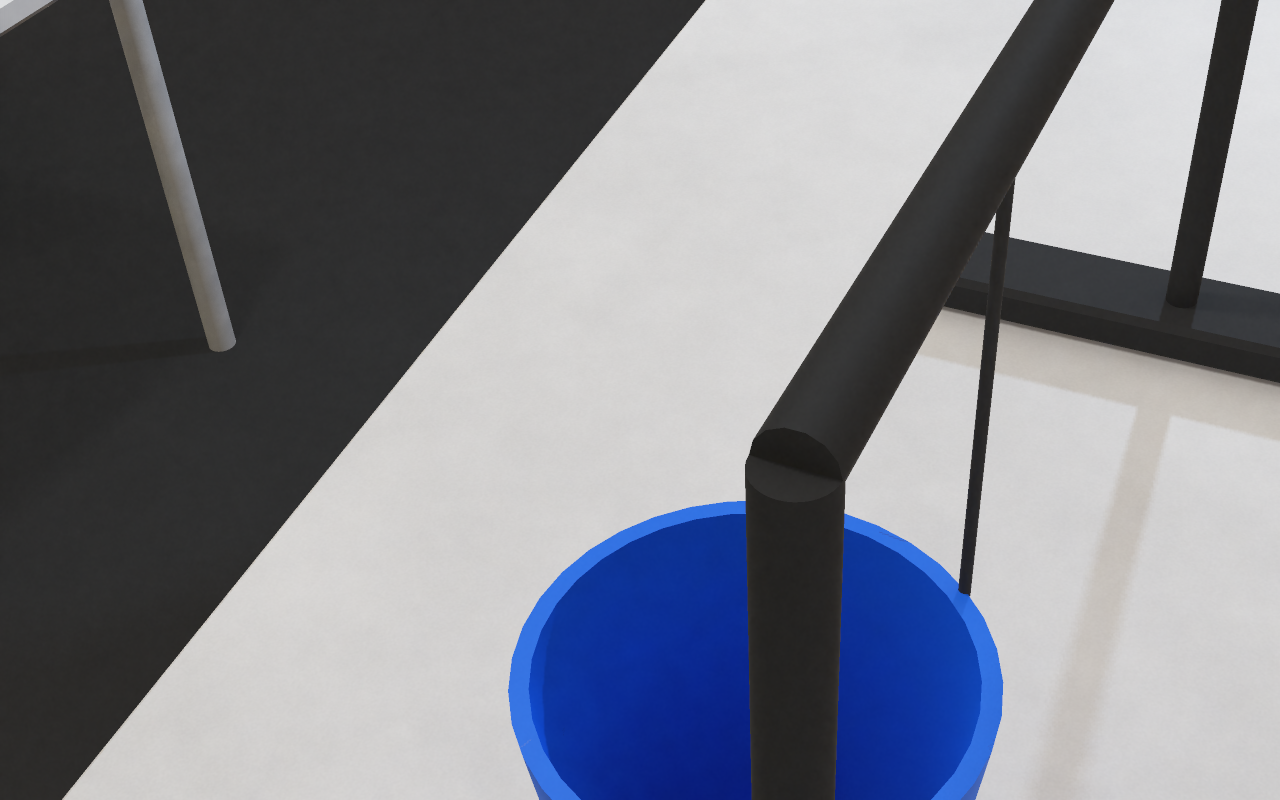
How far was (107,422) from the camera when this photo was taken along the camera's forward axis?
1.596 meters

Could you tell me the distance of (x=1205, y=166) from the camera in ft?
1.437

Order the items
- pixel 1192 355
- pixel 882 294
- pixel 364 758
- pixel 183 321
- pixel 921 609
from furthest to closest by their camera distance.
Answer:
pixel 183 321 → pixel 1192 355 → pixel 364 758 → pixel 921 609 → pixel 882 294

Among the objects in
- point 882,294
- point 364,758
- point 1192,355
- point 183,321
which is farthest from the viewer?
point 183,321

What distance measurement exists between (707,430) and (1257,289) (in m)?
0.168

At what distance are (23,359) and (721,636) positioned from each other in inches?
61.31

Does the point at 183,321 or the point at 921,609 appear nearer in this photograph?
the point at 921,609

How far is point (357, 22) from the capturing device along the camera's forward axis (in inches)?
88.09

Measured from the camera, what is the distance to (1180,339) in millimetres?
462

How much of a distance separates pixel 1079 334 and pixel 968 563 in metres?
0.254

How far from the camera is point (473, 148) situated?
77.15 inches

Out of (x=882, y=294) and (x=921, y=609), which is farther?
(x=921, y=609)

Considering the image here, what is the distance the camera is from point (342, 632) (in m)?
0.406

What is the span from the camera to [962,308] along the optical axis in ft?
1.607

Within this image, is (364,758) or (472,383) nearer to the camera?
(364,758)

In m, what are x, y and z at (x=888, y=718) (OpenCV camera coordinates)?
(0.041, 0.053, 0.269)

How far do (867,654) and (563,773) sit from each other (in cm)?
5.4

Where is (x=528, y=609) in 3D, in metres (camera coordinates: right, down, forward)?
(-0.028, 0.053, 0.408)

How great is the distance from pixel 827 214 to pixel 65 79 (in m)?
1.856

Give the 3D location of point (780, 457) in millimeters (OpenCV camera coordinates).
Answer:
(13, 5, 144)

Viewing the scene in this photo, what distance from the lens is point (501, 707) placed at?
15.13 inches

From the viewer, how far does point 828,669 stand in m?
0.156

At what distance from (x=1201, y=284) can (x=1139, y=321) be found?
26 millimetres
